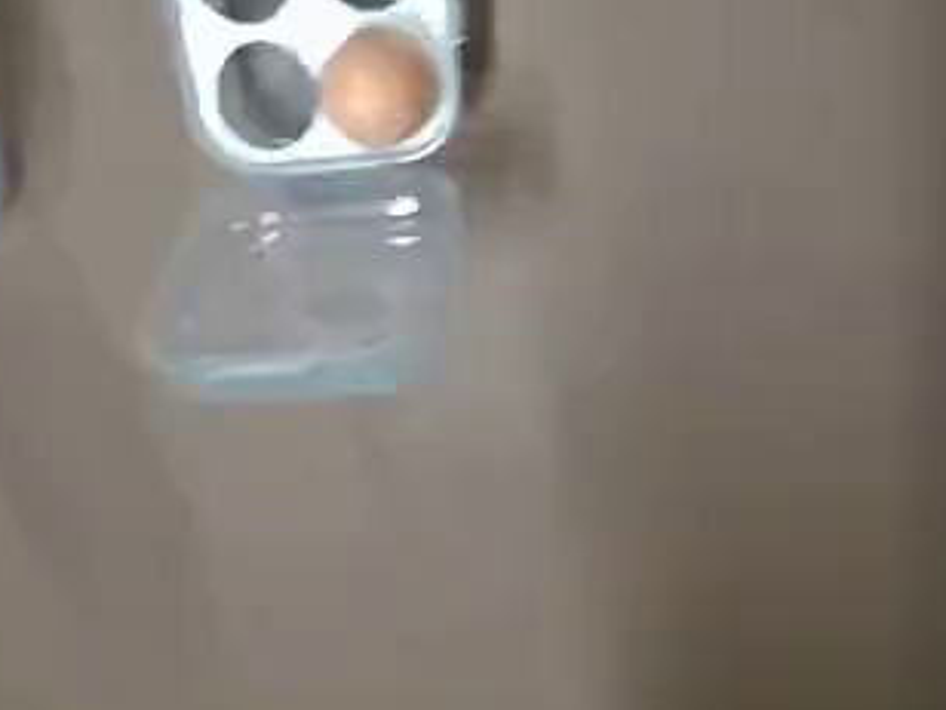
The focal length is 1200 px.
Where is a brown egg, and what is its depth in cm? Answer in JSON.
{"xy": [382, 78], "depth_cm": 41.4}
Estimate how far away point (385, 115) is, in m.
0.417
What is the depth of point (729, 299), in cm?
48.0
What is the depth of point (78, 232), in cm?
51.6
